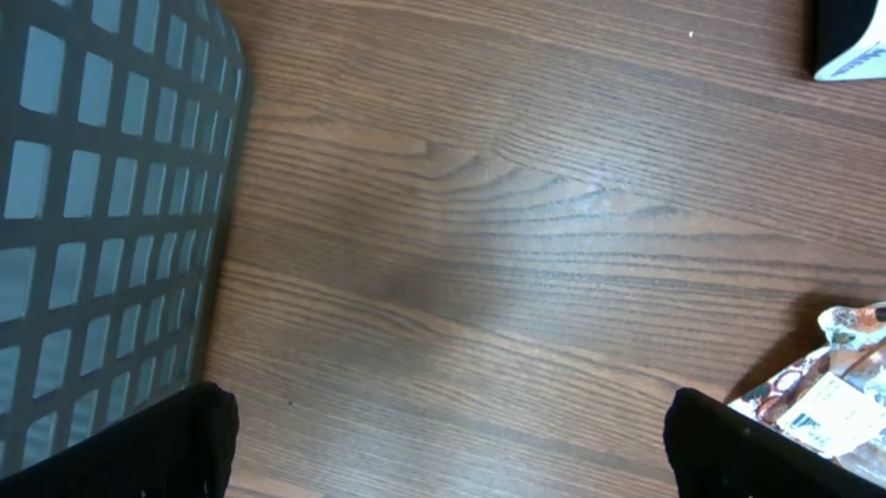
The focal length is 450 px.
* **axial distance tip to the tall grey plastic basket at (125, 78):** 131 millimetres
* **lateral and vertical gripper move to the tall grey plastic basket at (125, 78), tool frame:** Left: 136 millimetres, up: 55 millimetres
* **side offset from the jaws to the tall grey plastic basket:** Left: 136 millimetres
